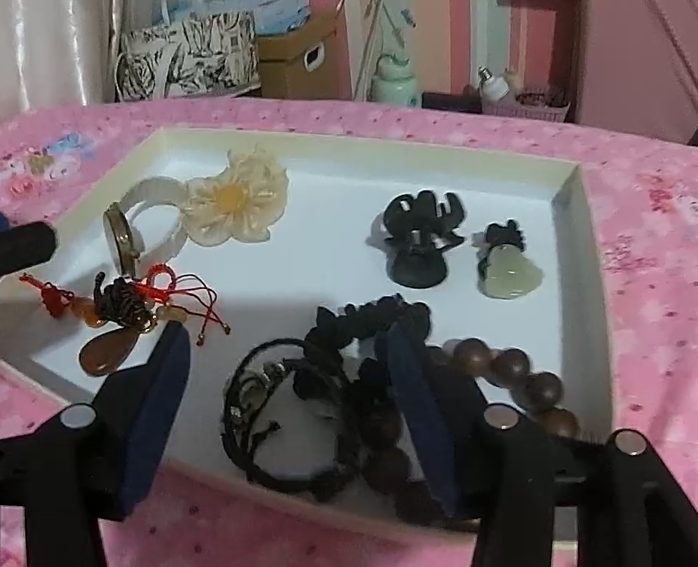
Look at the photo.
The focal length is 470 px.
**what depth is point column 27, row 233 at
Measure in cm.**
Depth: 16.1 centimeters.

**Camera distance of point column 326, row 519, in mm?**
Point column 326, row 519 sits about 157 millimeters away.

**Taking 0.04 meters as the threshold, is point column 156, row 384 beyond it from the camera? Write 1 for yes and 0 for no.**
1

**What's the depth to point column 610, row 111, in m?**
0.775 meters.

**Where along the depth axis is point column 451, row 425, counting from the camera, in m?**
Depth: 0.085 meters.

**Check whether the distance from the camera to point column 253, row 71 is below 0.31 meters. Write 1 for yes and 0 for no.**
0

